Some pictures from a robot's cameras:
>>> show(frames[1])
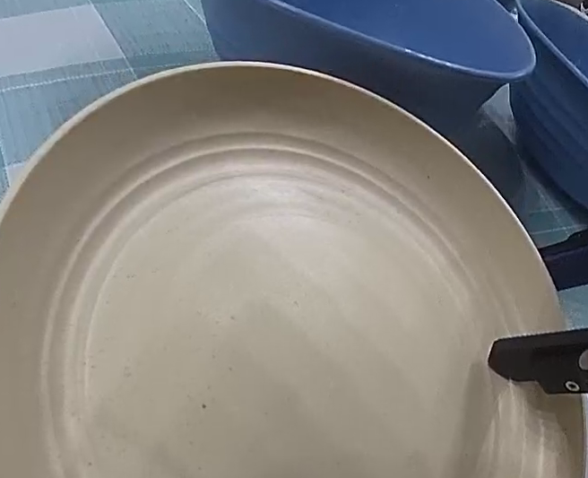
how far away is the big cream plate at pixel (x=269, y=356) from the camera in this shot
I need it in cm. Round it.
It's 18 centimeters away.
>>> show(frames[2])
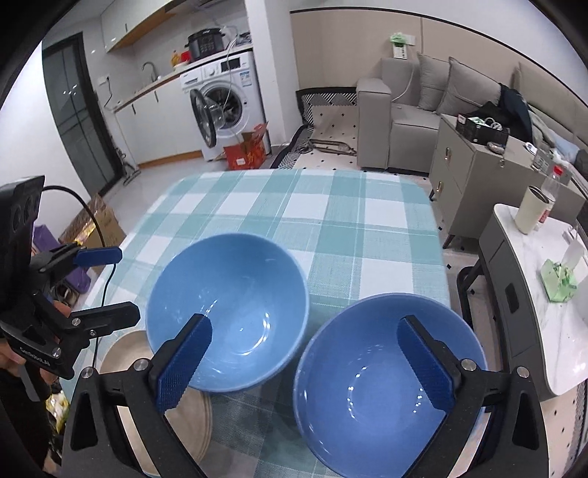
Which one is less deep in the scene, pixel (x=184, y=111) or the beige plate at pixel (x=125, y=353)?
The beige plate at pixel (x=125, y=353), I think.
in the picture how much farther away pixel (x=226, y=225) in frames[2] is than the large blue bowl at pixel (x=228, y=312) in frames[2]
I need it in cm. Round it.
Just about 15 centimeters.
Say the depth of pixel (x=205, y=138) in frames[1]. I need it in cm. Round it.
About 19 centimeters from the camera.
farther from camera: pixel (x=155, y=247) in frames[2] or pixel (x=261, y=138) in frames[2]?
pixel (x=261, y=138) in frames[2]
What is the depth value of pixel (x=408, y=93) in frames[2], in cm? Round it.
Roughly 127 centimeters.
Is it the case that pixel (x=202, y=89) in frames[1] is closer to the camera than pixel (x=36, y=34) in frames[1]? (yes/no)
Yes.
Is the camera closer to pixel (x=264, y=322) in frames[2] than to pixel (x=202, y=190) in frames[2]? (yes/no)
Yes.
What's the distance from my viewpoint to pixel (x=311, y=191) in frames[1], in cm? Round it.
About 21 centimeters.
